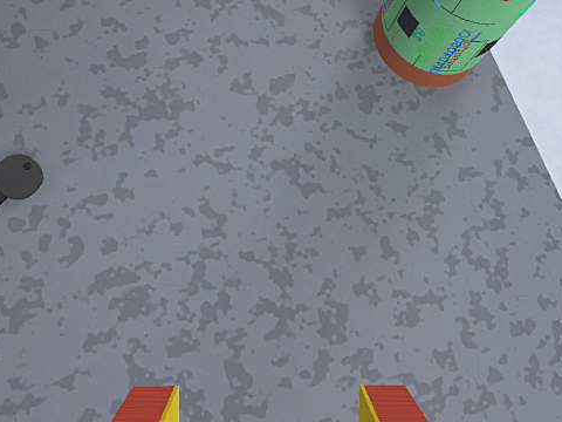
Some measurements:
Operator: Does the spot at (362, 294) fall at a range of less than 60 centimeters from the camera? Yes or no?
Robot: yes
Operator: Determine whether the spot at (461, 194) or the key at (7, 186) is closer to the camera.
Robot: the key at (7, 186)
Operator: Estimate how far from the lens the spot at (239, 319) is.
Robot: 27.8 centimeters
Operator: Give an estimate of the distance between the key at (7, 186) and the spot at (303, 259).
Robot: 14.9 centimeters
